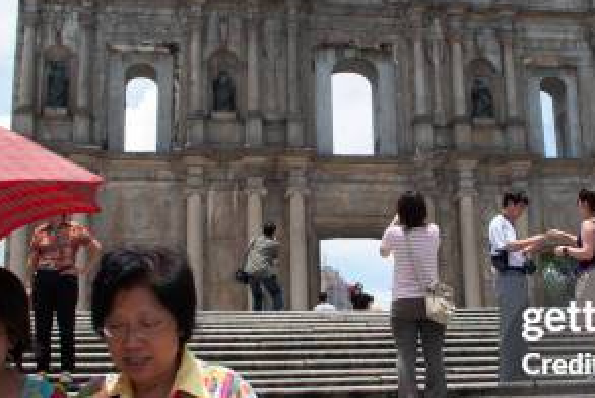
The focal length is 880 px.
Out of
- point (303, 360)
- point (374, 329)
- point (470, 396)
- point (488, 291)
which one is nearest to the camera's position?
point (470, 396)

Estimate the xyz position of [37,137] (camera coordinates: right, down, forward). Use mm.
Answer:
(-6235, -1499, 22065)

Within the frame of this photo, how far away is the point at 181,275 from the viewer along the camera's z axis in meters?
2.27

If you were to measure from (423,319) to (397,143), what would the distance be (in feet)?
55.2

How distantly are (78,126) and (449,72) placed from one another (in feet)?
31.6

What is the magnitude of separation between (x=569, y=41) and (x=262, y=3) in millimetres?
8724

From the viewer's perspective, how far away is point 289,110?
22759mm

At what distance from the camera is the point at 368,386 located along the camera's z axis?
7633 mm

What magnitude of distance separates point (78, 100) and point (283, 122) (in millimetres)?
5068

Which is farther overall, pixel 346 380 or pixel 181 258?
pixel 346 380

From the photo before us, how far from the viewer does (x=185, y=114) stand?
22596 millimetres

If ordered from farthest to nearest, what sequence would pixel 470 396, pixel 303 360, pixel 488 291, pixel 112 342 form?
pixel 488 291, pixel 303 360, pixel 470 396, pixel 112 342

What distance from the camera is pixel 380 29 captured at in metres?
24.0

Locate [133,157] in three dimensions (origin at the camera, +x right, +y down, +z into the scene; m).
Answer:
(-4.03, -1.03, 22.33)

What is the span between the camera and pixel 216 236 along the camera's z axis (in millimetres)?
21790

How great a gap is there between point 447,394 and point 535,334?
1.01 meters

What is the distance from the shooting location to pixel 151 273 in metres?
2.24

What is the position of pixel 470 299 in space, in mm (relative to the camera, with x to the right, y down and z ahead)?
(4252, 2477, 21447)

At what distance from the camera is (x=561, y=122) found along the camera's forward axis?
24.7m

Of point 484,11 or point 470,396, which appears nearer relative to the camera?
point 470,396

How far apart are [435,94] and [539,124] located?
10.2 ft

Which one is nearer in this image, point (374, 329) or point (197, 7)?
point (374, 329)

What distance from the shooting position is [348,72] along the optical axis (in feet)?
80.0
